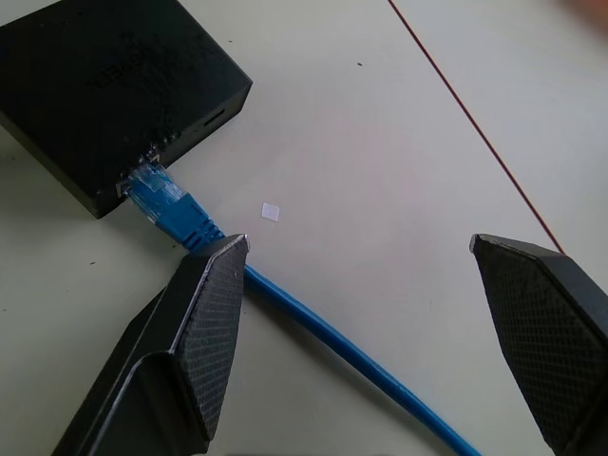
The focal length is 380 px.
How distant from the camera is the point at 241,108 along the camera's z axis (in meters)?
0.131

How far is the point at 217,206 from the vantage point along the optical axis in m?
0.116

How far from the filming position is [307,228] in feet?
0.411

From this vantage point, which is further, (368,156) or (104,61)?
(368,156)

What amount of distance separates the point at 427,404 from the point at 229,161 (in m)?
0.099

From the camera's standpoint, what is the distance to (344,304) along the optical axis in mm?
118

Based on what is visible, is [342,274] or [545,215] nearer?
[342,274]

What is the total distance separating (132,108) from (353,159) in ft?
0.257

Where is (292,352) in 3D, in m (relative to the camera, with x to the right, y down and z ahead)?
(-0.002, 0.036, 0.107)

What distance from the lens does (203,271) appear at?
2.79 inches

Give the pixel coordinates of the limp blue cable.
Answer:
(304, 318)

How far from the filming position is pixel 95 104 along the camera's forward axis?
0.322ft

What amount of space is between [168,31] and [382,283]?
103 millimetres

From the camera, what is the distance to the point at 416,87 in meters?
0.172

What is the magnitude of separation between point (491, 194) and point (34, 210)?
0.171 metres

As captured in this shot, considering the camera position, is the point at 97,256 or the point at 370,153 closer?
the point at 97,256

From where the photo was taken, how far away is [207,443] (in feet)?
0.239

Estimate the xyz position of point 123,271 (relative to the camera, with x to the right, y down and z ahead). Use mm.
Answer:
(-48, 12, 102)
